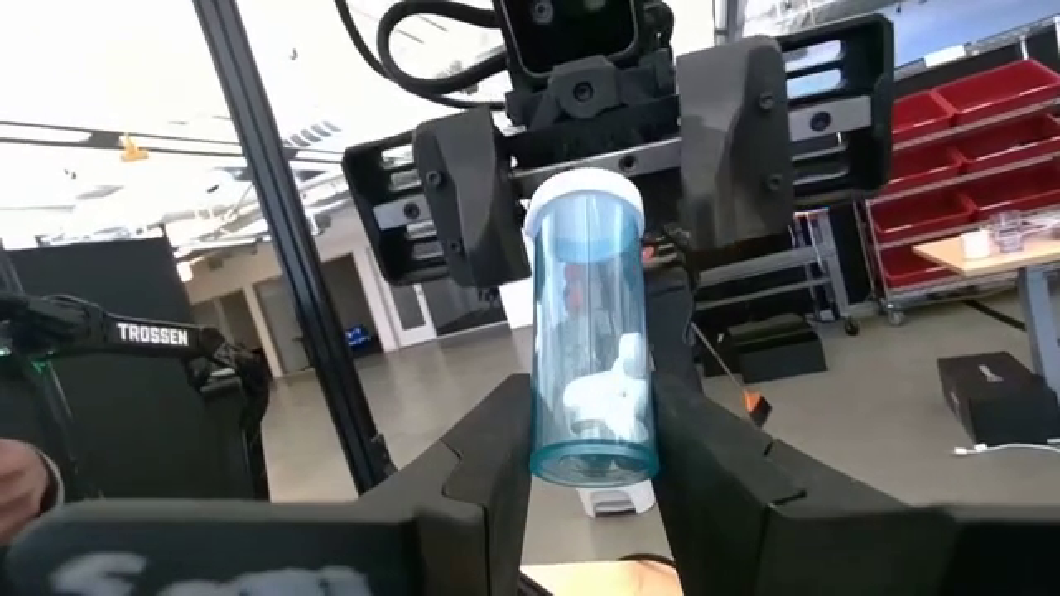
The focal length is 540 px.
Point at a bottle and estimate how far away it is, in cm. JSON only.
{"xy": [593, 424], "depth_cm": 8.9}
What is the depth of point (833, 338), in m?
3.889
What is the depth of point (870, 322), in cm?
398.0
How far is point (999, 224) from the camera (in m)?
2.089
